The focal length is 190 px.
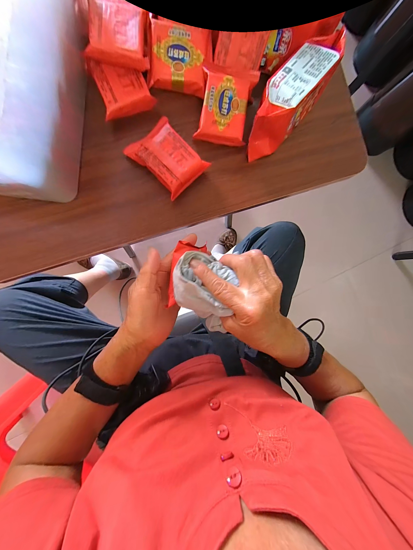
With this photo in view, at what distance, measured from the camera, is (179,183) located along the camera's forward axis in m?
0.248

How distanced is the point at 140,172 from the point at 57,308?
0.333 m

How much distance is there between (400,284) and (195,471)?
47.46 inches

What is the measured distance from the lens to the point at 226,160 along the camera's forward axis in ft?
0.907

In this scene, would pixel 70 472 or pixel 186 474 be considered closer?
pixel 186 474

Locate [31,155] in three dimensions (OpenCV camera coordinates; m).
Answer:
(-0.144, -0.098, 0.160)

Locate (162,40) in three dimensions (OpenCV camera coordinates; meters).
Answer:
(-0.053, -0.280, 0.232)

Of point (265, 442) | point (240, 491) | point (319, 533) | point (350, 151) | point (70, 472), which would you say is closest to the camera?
point (319, 533)

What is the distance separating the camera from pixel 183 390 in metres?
0.243

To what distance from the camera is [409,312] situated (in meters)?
0.969

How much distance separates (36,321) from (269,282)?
0.417 metres

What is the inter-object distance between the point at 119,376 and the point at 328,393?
289 millimetres

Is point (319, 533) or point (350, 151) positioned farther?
point (350, 151)

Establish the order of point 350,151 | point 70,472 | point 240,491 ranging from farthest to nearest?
point 350,151
point 70,472
point 240,491

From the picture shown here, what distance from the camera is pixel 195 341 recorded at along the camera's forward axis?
13.36 inches

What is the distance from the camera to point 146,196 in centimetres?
26.4

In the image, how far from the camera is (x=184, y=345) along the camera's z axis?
33.0 cm

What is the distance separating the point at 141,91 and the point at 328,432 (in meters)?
0.434

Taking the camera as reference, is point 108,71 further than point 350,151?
No

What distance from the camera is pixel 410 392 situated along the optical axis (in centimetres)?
102.6

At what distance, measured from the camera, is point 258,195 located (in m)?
0.286

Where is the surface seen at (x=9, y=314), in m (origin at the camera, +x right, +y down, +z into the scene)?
(-0.350, 0.071, 0.346)

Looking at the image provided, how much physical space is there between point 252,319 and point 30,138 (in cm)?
24.5
